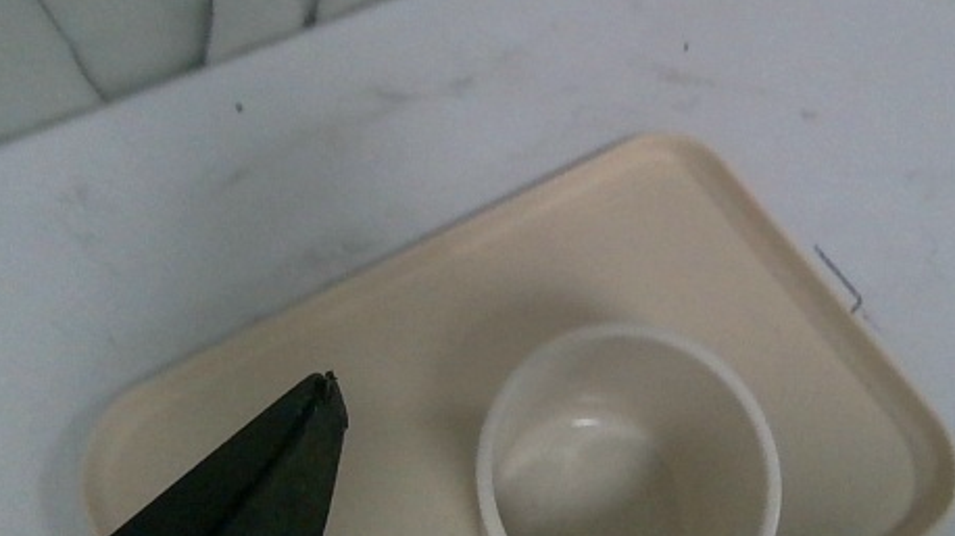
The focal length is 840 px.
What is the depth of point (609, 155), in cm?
40.5
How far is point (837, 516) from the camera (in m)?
0.336
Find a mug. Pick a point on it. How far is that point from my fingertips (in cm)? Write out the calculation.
Where the fingertips would meet: pixel (660, 381), depth ≈ 10.2 cm
Mug: pixel (626, 455), depth ≈ 33.5 cm
Forward = object depth - fingertip depth = 33.5 - 10.2 = 23.3 cm
Right of the fingertips ≈ 0.7 cm
Down from the fingertips ≈ 7.9 cm
Distance = √(forward² + right² + down²) = √(23.3² + 0.7² + 7.9²) = 24.6 cm
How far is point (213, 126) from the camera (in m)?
0.391
